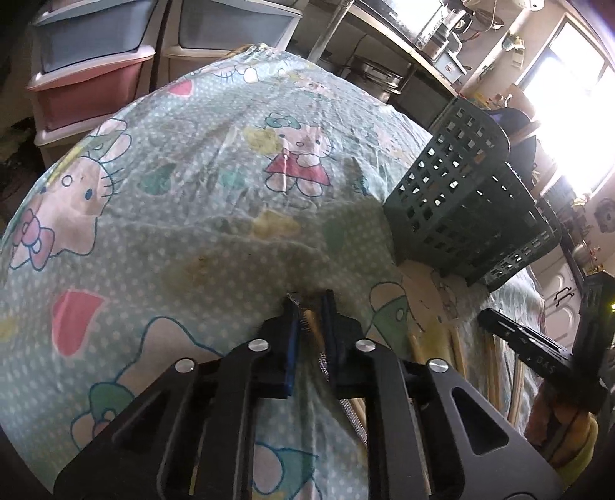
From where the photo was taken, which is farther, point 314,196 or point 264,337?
point 314,196

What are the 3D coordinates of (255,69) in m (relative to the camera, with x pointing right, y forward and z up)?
(-0.071, 0.259, 0.245)

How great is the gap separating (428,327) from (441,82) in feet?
4.35

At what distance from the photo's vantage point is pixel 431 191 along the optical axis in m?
0.15

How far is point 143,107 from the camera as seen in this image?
0.458 ft

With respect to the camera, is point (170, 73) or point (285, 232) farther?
point (170, 73)

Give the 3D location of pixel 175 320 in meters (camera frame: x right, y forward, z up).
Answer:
(-0.054, 0.084, -0.031)

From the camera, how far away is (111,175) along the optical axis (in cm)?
10.5

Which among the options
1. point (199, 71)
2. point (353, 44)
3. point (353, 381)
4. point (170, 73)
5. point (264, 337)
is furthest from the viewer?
point (353, 44)

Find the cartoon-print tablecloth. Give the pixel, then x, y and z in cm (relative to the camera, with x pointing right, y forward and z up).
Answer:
(162, 215), at (-7.7, 10.9, 1.6)

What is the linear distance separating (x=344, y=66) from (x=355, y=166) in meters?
0.89

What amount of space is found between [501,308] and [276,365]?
0.29m

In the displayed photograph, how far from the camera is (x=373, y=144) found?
27.2 cm

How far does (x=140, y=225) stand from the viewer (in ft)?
0.33

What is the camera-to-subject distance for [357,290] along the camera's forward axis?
13.4cm

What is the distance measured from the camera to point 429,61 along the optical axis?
0.71 m

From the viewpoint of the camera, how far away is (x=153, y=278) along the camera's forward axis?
0.09 meters

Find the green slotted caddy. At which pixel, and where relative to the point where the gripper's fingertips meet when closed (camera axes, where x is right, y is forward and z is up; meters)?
(461, 200), offset (0.094, -0.011, 0.062)

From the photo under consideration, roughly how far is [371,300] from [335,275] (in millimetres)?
28
